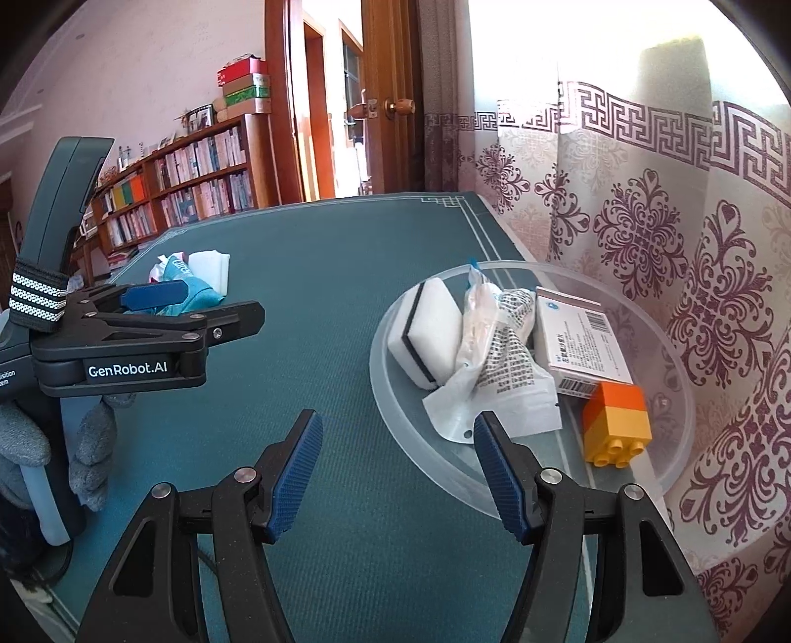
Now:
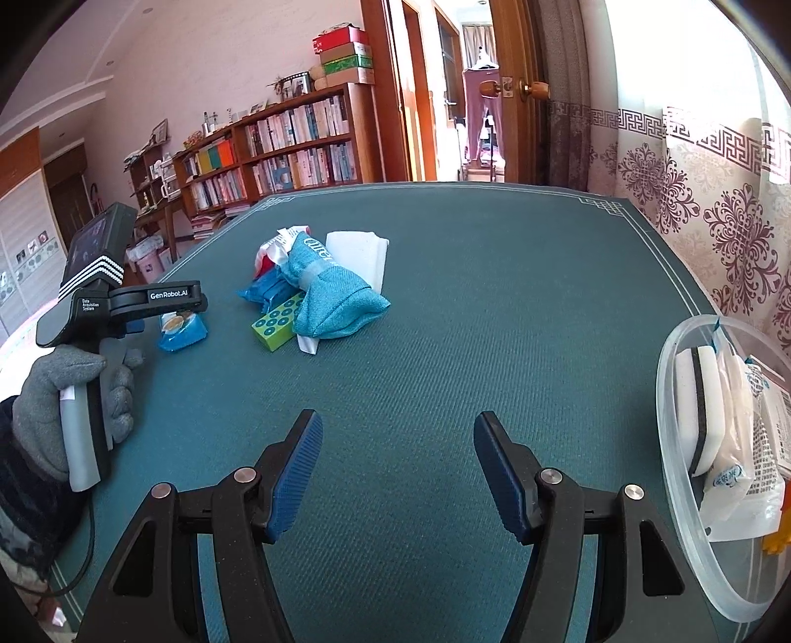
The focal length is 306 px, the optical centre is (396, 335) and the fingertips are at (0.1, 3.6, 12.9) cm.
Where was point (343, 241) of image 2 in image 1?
[197, 260]
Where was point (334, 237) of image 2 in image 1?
[193, 257]
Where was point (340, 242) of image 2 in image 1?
[195, 261]
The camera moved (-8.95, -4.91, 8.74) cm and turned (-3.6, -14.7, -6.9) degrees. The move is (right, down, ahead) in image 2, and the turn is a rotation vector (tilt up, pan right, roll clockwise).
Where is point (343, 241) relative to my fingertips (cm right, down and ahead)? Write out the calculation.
In image 1: (197, 260)
Lens distortion: too large to triangulate
Depth ≈ 23.5 cm
Right of the camera ≈ -4.3 cm
Down from the camera ≈ -7.5 cm
Offset = (right, down, depth) − fingertips = (-4.3, -7.5, 23.5) − (0.1, 3.6, 12.9) = (-4.4, -11.1, 10.6) cm
Would the fingertips close on that exact spot? no
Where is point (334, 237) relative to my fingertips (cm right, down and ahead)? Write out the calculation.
In image 1: (193, 257)
Lens distortion: too large to triangulate
Depth ≈ 23.9 cm
Right of the camera ≈ -5.0 cm
Down from the camera ≈ -8.1 cm
Offset = (right, down, depth) − fingertips = (-5.0, -8.1, 23.9) − (0.1, 3.6, 12.9) = (-5.1, -11.7, 11.0) cm
Would the fingertips close on that exact spot? no
